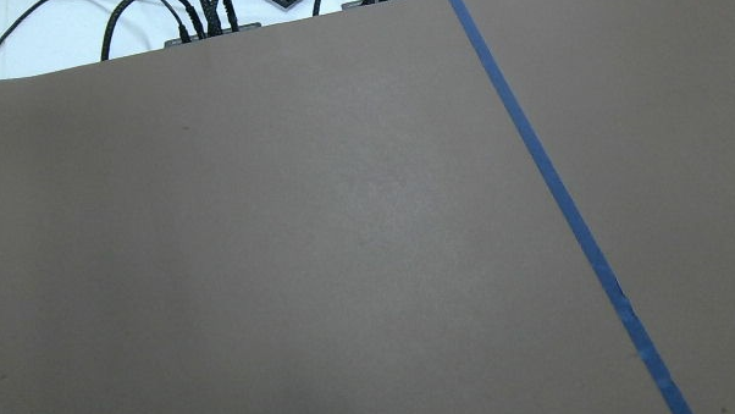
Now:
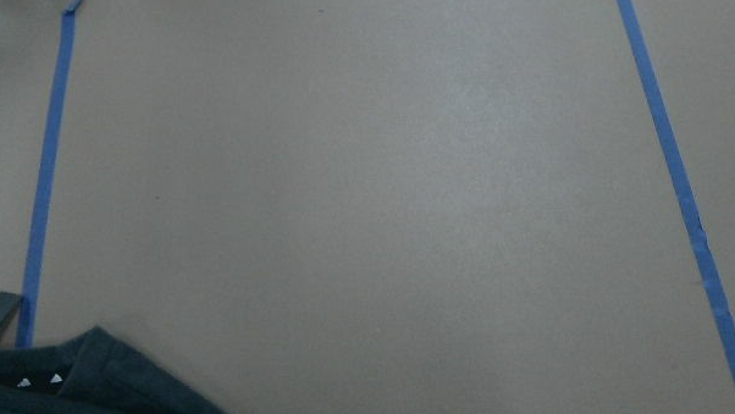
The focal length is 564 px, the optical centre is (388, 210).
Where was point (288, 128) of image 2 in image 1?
[161, 262]
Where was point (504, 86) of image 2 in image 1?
[394, 178]
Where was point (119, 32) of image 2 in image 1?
out of view
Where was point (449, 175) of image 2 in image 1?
[352, 284]
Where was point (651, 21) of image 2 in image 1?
[527, 93]
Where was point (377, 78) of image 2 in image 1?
[257, 190]
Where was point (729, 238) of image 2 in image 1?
[653, 300]
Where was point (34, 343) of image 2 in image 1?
out of view
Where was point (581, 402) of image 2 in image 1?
out of view
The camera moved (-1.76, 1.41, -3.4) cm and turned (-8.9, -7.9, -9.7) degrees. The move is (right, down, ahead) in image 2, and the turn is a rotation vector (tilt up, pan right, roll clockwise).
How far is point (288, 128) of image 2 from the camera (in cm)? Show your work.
Match in image 1: (161, 262)
Lens distortion: small
Corrected for the turn = (161, 262) rotated by (8.9, 7.9, 9.7) degrees = (248, 143)
Shift in x = 248 − 288 = -40 px
Pixels from centre = 248 − 388 = -140 px
Depth = (focal length × move right − pixels from centre × move ahead) / shift = (564 × (-1.76) − (-140) × (-3.4)) / (-40) = (-992.64 − 476) / (-40) = -1468.64 / (-40) = 36.7 cm
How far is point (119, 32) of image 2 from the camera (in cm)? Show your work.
Match in image 1: out of view, so can't triangulate
Estimated depth ≈ 40.8 cm
